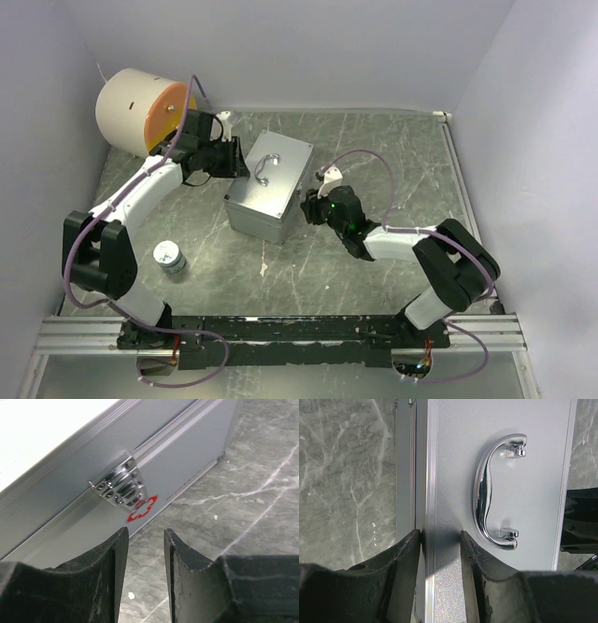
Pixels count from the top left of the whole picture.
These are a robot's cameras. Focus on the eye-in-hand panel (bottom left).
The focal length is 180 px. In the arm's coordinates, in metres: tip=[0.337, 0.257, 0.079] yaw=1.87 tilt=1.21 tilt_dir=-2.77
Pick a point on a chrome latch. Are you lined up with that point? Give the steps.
Chrome latch: pixel (116, 491)
Going straight down, the gripper lands at: (161, 542)
Error right in the image ≈ -0.010 m
Error up in the image ≈ 0.015 m
Image right, in the arm's axes = (cos(yaw), sin(yaw)) = (cos(1.87), sin(1.87)) = (-0.295, 0.956)
Image up, in the arm's axes = (-sin(yaw), cos(yaw)) = (-0.956, -0.295)
Move = error right · image right + error up · image up = -0.010 · (-0.295, 0.956) + 0.015 · (-0.956, -0.295) = (-0.011, -0.014) m
Target = tip + move = (0.337, 0.257) + (-0.011, -0.014) = (0.326, 0.243) m
Distance to move = √((-0.011)² + (-0.014)²) = 0.018 m
Lined up (within 0.02 m)? 0.018 < 0.02, so yes
